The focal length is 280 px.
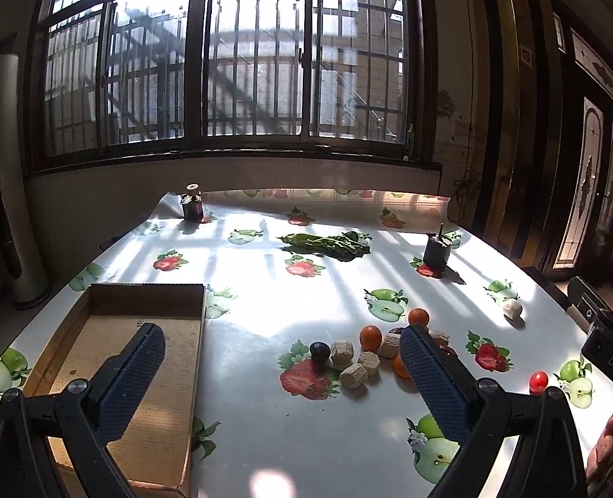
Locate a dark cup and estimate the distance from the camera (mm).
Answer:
(437, 250), 543 mm

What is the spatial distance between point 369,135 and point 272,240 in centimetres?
112.7

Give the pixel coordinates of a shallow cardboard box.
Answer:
(79, 341)

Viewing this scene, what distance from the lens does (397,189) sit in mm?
1463

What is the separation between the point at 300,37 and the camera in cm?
120.3

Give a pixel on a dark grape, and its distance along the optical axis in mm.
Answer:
[319, 352], 318 mm

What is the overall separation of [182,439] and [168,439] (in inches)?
0.55

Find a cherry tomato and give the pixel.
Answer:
(539,380)

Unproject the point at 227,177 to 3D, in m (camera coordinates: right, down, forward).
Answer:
(-0.404, -0.368, 1.372)

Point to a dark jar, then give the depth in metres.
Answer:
[193, 204], 0.713 metres

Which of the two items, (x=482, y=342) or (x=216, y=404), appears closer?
(x=216, y=404)

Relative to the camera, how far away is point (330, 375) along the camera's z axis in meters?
0.307

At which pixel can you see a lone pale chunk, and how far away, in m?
(513, 309), 0.382 m

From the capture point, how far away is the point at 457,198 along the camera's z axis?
1.495m

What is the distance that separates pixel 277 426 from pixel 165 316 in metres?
0.231

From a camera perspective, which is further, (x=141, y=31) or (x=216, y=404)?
(x=141, y=31)

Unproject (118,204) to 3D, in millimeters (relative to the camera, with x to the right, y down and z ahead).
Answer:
(-1098, -259, 1363)

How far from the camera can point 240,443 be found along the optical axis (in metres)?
0.215

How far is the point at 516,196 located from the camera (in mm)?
1145

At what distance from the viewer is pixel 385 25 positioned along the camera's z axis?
3.900 ft

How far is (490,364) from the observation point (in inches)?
12.14

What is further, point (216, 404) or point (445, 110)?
point (445, 110)

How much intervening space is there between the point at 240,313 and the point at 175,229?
390mm
